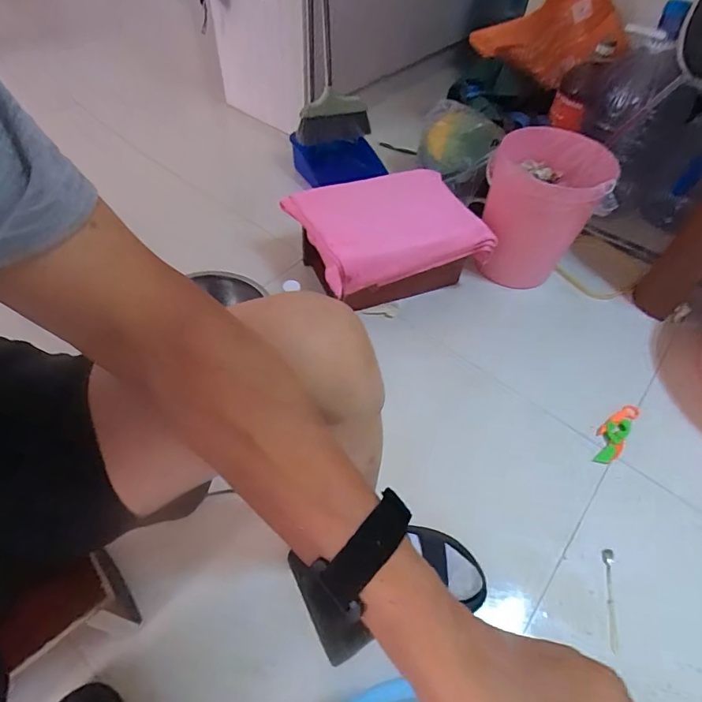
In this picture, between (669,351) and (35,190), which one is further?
(669,351)

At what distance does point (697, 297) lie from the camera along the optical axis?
101.7 centimetres

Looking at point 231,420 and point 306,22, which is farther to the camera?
point 306,22

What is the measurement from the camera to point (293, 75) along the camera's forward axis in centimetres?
122.4

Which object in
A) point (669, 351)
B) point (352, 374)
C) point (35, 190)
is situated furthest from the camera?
point (669, 351)

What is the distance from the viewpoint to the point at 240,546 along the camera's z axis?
0.73 m

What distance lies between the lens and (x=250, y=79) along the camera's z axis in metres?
1.35

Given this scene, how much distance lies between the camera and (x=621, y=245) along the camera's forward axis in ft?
4.33

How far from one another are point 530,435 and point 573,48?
1.12 metres

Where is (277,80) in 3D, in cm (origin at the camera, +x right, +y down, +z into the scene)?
(-21.2, -77.6, 127.9)

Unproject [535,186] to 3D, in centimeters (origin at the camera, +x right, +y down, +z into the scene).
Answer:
(37.9, -33.8, 91.6)

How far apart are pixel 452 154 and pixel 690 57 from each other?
21.40 inches

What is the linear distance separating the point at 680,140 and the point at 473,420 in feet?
2.86

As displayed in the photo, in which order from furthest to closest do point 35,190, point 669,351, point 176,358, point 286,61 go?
point 286,61
point 669,351
point 176,358
point 35,190

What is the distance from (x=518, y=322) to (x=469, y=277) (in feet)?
0.56

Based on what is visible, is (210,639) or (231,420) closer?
(231,420)

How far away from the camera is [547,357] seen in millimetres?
1023

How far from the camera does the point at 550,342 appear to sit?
1.04 meters

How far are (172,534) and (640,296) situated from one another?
1.15m

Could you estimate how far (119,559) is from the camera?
69.9 cm

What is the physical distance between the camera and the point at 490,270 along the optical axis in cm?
113.9

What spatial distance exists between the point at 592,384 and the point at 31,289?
100.7 centimetres

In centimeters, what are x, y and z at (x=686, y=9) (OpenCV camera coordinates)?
(69.5, -70.8, 92.2)
